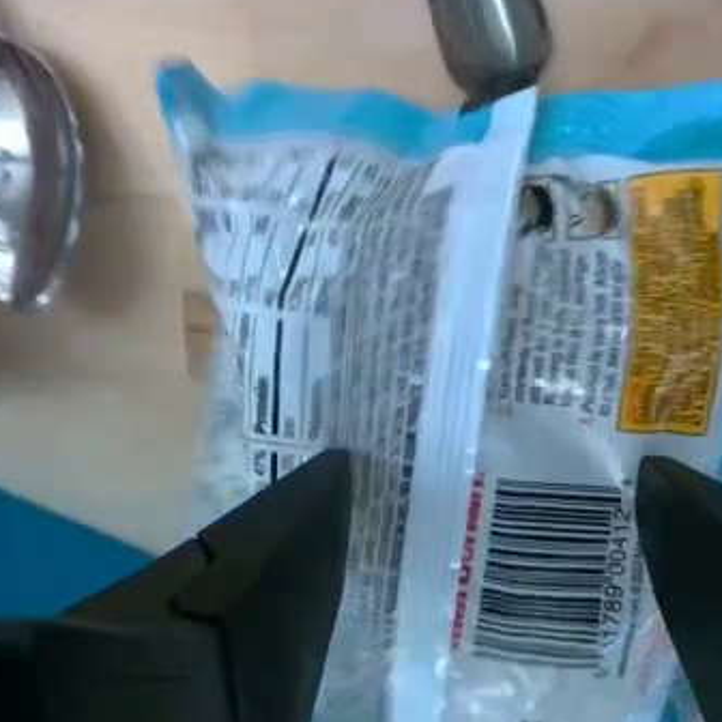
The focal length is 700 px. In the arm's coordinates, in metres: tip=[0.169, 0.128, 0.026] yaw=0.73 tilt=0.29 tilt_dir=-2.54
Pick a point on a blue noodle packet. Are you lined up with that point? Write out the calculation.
Blue noodle packet: pixel (540, 383)
Spot straight below the gripper: (500, 483)
Gap right in the picture ≈ 0.005 m
Gap up in the picture ≈ 0.016 m
Picture right, in the arm's axes = (cos(yaw), sin(yaw)) = (cos(0.73), sin(0.73)) = (0.745, 0.667)
Picture up, in the arm's axes = (-sin(yaw), cos(yaw)) = (-0.667, 0.745)
Move = gap right × picture right + gap up × picture up = 0.005 × (0.745, 0.667) + 0.016 × (-0.667, 0.745) = (-0.007, 0.015) m
Target = tip + move = (0.169, 0.128) + (-0.007, 0.015) = (0.162, 0.143) m
Length of the move = √((-0.007)² + 0.015²) = 0.017 m
Lined up (within 0.02 m)? 0.017 < 0.02, so yes
